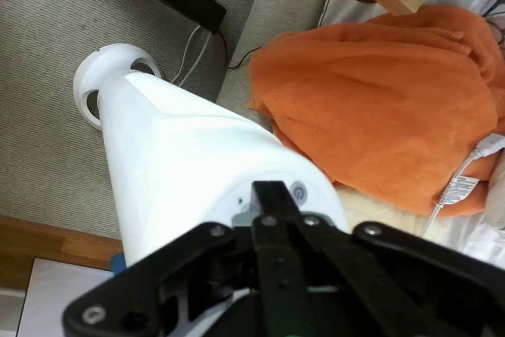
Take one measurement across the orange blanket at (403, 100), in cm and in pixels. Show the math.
Actual size: about 27.5 cm
Endpoints: (329, 26), (462, 160)
Apparent size = sqrt((462 - 329)^2 + (160 - 26)^2) = 189 px
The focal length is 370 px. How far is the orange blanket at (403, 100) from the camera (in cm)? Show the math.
Depth = focal length * actual size / apparent size = 370 * 27.5 / 189 = 53.8 cm
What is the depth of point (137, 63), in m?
1.008
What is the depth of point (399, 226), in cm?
57.0
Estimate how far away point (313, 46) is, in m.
0.579
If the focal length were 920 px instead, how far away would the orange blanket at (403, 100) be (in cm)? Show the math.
Depth = focal length * actual size / apparent size = 920 * 27.5 / 189 = 133.9 cm
